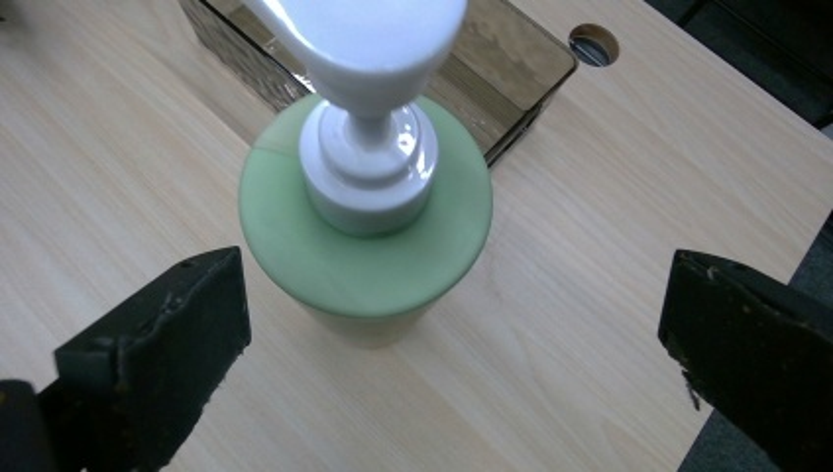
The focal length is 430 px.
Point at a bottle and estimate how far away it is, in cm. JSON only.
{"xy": [366, 183], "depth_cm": 10.2}
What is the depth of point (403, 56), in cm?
5.4
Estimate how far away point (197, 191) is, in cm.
31.3
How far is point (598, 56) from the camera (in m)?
0.405
